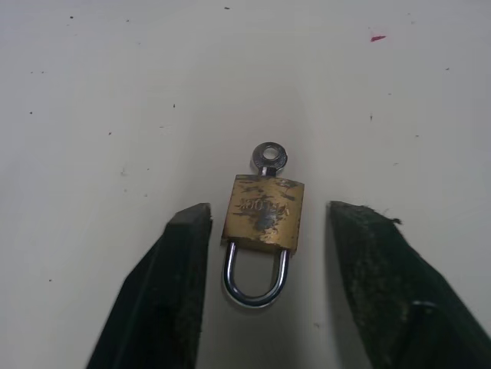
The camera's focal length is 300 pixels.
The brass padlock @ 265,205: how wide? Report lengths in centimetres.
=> 2.3 centimetres
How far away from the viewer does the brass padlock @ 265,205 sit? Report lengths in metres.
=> 0.094 metres
